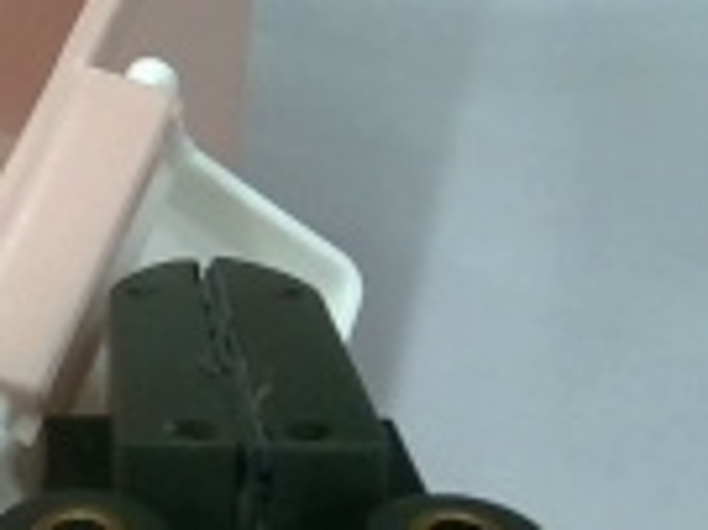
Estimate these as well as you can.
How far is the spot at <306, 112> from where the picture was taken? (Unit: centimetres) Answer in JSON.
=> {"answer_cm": 27.0}
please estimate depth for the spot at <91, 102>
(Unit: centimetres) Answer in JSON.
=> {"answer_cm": 8.7}
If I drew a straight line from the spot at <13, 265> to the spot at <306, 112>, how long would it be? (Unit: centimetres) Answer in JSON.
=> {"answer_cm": 19.6}
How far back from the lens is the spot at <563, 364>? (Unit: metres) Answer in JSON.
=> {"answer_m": 0.241}
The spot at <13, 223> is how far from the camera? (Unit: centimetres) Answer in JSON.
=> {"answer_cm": 8.0}
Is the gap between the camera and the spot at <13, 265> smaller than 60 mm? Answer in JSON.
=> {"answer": false}
